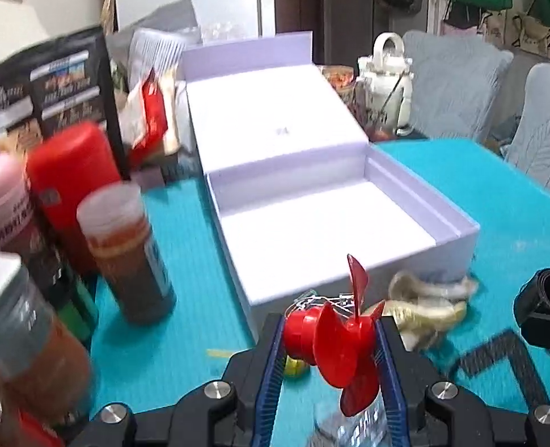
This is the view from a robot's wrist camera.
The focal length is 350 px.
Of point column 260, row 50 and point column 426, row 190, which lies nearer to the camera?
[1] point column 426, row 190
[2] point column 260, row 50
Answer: 1
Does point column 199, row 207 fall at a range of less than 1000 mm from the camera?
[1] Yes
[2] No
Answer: 1
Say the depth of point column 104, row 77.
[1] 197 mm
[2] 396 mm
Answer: 2
